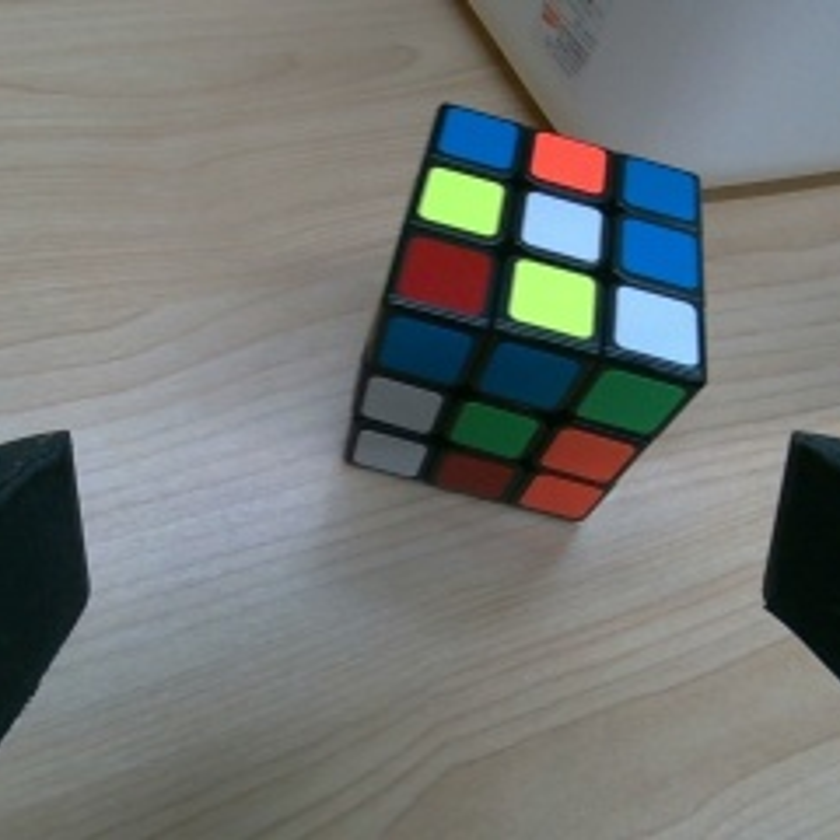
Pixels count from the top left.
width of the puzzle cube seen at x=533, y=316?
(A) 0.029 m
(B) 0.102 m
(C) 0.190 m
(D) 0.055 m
D
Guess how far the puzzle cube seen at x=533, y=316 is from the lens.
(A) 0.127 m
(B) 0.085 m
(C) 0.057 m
A
